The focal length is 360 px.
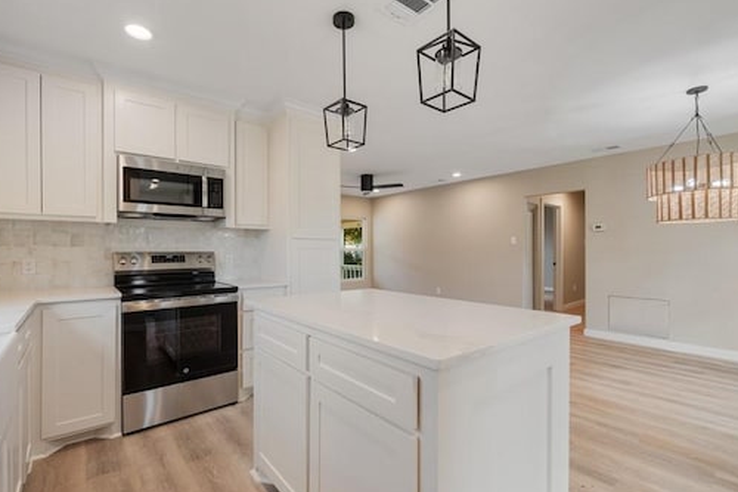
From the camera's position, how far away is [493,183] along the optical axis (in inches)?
252

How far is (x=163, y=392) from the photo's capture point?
244 cm

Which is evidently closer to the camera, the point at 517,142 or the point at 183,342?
the point at 183,342

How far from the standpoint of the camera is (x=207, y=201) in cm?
293

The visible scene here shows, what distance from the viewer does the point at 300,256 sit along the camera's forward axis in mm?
3184

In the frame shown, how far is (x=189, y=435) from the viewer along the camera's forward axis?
234 centimetres

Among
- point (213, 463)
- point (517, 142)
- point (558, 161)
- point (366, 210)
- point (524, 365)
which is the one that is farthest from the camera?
point (366, 210)

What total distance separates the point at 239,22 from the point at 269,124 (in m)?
1.34

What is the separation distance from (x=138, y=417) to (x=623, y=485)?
2908mm

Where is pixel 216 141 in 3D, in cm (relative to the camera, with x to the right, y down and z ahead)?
(-128, -87, 302)

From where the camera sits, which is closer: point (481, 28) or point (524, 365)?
point (524, 365)

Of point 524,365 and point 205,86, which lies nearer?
point 524,365

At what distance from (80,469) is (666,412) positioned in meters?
3.92

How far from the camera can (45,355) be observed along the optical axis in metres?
2.03

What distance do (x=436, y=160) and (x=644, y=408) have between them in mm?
3674

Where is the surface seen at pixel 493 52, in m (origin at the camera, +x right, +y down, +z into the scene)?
(0.80, -1.25, 2.45)

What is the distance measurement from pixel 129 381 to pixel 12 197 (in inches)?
54.1

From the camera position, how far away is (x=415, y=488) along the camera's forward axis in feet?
3.28

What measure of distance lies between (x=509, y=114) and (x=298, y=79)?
201 centimetres

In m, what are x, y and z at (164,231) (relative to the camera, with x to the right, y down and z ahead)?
(-1.74, -0.12, 3.02)

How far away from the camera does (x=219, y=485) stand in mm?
1831

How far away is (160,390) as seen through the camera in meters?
2.43

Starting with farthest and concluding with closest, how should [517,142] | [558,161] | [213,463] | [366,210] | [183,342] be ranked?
1. [366,210]
2. [558,161]
3. [517,142]
4. [183,342]
5. [213,463]
